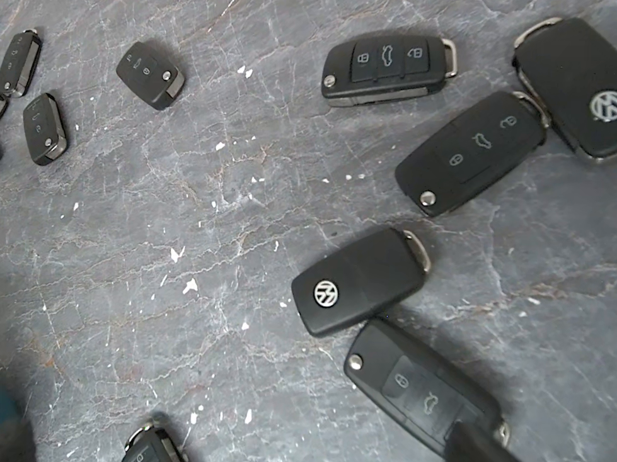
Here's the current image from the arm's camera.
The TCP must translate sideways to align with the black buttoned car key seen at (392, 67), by 0.075 m right.
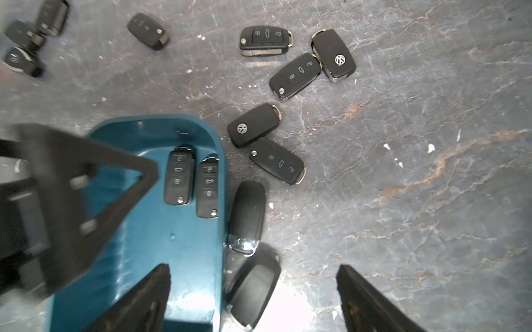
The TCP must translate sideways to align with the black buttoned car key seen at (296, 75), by 0.048 m right.
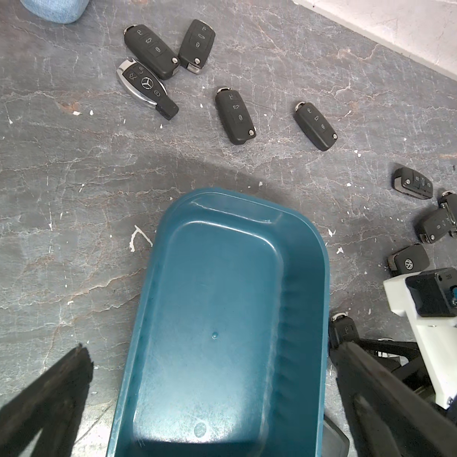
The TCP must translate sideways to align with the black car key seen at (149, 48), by 0.072 m left.
